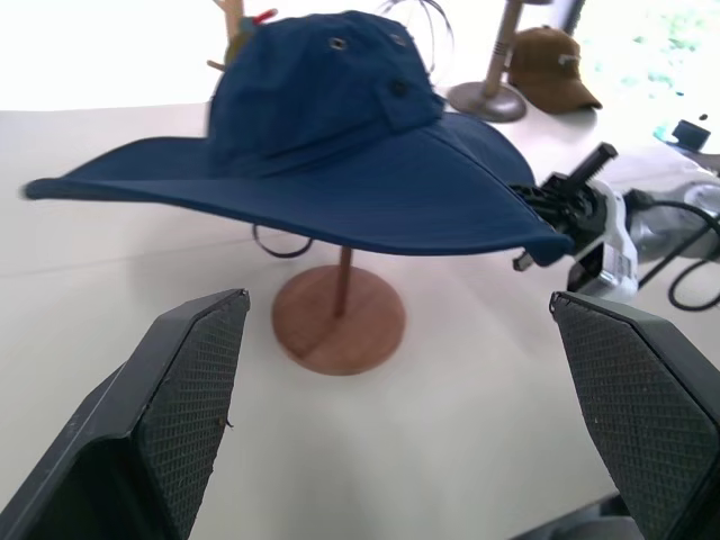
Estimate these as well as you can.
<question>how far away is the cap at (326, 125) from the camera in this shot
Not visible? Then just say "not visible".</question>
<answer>0.265 meters</answer>
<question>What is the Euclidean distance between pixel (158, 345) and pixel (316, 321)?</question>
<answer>0.368 meters</answer>
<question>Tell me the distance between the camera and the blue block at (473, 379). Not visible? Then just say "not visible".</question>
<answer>not visible</answer>
